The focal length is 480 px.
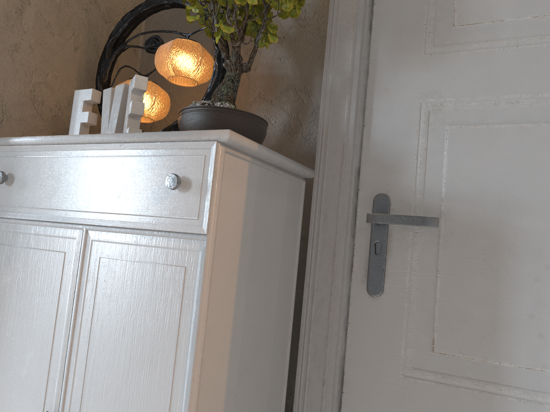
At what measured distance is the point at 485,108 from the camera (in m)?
1.00

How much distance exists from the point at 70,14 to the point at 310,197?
0.80 m

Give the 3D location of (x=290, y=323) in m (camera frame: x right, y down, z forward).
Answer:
(-0.01, 0.26, 1.05)

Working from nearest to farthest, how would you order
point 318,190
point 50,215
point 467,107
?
point 50,215 < point 467,107 < point 318,190

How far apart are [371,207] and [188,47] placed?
1.89 feet

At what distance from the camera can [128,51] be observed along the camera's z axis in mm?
1447

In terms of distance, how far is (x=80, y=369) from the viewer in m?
0.87

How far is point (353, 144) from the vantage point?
1.09 metres

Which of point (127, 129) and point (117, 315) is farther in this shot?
point (127, 129)

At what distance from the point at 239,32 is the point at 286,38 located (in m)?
0.27

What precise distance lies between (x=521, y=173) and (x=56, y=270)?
37.1 inches

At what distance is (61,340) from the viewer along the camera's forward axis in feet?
2.96

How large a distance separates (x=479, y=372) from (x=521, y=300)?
6.5 inches

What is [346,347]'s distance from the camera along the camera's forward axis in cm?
106

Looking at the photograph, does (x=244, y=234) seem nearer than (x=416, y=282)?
Yes

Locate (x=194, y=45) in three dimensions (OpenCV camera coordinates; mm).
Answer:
(-242, -386, 1141)

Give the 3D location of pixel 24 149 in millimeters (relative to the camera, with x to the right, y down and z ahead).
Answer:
(-573, -119, 1007)

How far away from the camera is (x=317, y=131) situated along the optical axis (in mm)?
1186

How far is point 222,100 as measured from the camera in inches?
39.6

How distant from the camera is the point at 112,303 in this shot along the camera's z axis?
0.86 m

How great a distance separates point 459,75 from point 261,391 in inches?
30.8

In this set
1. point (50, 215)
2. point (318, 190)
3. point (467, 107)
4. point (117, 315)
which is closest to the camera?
point (117, 315)

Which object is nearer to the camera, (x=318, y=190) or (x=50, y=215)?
(x=50, y=215)
